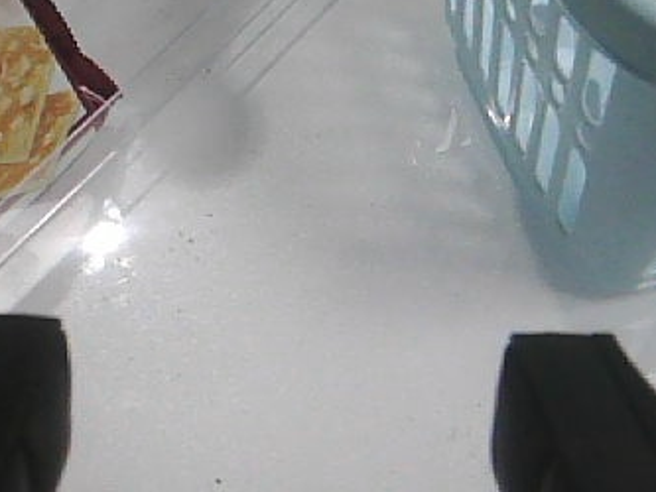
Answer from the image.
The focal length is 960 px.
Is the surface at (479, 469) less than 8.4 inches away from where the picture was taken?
no
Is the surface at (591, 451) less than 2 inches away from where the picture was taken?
no
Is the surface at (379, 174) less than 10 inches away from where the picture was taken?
no
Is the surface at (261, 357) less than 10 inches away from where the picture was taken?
no
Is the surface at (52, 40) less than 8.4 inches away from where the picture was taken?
no
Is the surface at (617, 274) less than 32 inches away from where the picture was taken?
yes
